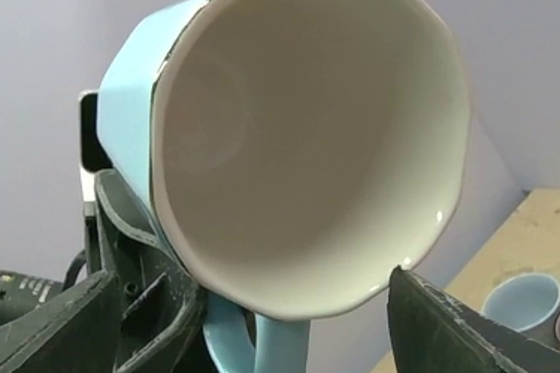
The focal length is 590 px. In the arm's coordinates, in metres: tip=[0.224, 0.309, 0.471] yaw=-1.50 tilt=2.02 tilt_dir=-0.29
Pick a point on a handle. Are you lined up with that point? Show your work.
Handle: pixel (263, 372)
Where the gripper would land if lowered straight down: (251, 284)
Error right in the image ≈ -0.011 m (as if seen from straight overhead; perspective puts the point's pixel right of the landing spot)
Error up in the image ≈ -0.004 m
Image right, in the arm's axes = (cos(yaw), sin(yaw)) = (cos(-1.50), sin(-1.50)) = (0.071, -0.997)
Image up, in the arm's axes = (-sin(yaw), cos(yaw)) = (0.997, 0.071)
Move = error right × image right + error up × image up = -0.011 × (0.071, -0.997) + (-0.004) × (0.997, 0.071) = (-0.005, 0.011) m
New position = tip + move = (0.224, 0.309) + (-0.005, 0.011) = (0.219, 0.320) m
Distance to move = √((-0.005)² + 0.011²) = 0.012 m
Lined up (within 0.02 m)? 0.012 < 0.02, so yes
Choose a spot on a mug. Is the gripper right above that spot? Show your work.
Mug: pixel (285, 111)
Where the gripper would land if lowered straight down: (251, 284)
Error right in the image ≈ 0.031 m
Error up in the image ≈ 0.031 m
Image right, in the arm's axes = (cos(yaw), sin(yaw)) = (cos(-1.50), sin(-1.50)) = (0.071, -0.997)
Image up, in the arm's axes = (-sin(yaw), cos(yaw)) = (0.997, 0.071)
Move = error right × image right + error up × image up = 0.031 × (0.071, -0.997) + 0.031 × (0.997, 0.071) = (0.033, -0.029) m
New position = tip + move = (0.224, 0.309) + (0.033, -0.029) = (0.257, 0.280) m
Distance to move = √(0.033² + (-0.029)²) = 0.044 m
Lined up (within 0.02 m)? 0.044 ≥ 0.02, so no
